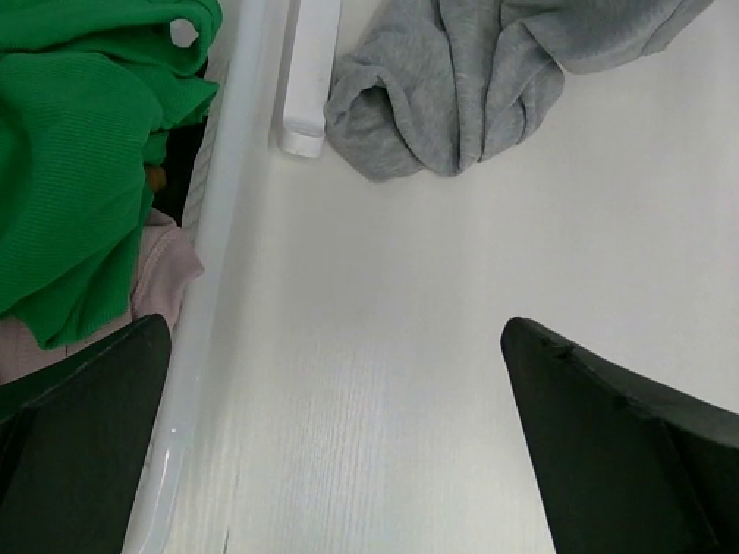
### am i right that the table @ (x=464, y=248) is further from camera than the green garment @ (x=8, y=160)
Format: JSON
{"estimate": true}

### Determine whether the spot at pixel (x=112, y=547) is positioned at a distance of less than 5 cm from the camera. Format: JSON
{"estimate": false}

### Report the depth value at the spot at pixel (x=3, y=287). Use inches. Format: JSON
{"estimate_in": 7.9}

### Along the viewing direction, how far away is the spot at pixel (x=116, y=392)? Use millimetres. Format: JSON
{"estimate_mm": 111}

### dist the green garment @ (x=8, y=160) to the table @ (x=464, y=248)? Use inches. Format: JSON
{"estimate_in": 11.5}

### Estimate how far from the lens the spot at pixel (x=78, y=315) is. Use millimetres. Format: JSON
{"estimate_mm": 234}

